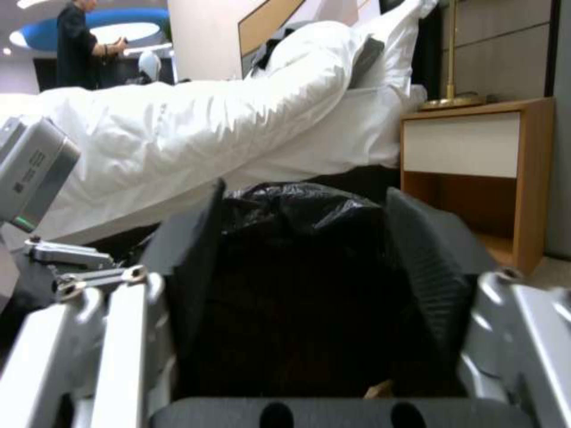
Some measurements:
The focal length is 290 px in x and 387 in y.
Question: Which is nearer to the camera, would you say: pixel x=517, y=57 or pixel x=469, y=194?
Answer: pixel x=517, y=57

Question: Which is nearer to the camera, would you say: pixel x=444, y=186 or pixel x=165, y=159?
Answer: pixel x=165, y=159

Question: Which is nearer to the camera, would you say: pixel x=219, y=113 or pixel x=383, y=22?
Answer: pixel x=219, y=113

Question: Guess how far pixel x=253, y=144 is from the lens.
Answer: 0.750 m

